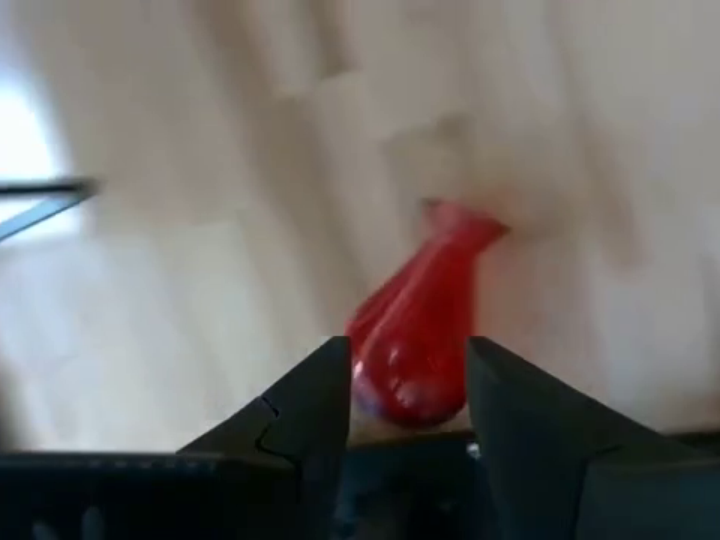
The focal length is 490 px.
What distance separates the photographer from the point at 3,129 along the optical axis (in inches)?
14.04

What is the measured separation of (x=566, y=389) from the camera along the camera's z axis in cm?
7.6

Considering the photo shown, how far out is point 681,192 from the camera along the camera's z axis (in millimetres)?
213

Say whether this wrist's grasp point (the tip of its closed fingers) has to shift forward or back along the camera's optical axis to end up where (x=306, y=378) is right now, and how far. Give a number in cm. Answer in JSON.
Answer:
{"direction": "back", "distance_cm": 2.7}

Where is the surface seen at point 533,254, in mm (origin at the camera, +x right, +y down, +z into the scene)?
(87, -8, 241)

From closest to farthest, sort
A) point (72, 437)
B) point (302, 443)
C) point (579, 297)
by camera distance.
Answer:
point (302, 443)
point (579, 297)
point (72, 437)

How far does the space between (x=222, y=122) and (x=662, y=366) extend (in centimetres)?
27.2

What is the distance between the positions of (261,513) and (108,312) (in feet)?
1.177

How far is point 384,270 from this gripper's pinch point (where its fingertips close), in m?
0.164

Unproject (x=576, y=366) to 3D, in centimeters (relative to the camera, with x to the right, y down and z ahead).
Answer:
(11.1, 5.0, 24.5)

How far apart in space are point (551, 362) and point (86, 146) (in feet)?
1.065

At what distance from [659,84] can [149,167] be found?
289mm

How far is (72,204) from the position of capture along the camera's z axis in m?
0.347

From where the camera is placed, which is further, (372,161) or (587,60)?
(372,161)

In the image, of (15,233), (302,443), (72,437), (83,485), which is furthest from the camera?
(72,437)

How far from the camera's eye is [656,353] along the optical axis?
230mm

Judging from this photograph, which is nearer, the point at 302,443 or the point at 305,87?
the point at 302,443

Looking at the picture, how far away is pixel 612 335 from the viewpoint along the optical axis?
236mm

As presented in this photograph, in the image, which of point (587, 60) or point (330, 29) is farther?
point (330, 29)

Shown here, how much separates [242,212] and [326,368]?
0.227m

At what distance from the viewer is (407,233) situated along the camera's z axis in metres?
0.263

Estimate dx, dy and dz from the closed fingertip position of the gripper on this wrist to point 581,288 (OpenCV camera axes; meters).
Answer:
(0.097, -0.011, 0.127)

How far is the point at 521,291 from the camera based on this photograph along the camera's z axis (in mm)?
247

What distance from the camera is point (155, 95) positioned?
303mm

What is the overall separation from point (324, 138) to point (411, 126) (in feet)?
0.163

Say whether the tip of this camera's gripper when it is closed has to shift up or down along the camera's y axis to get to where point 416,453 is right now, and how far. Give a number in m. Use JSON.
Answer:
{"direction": "down", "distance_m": 0.080}

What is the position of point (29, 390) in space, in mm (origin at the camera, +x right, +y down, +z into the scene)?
(-278, 102, 410)
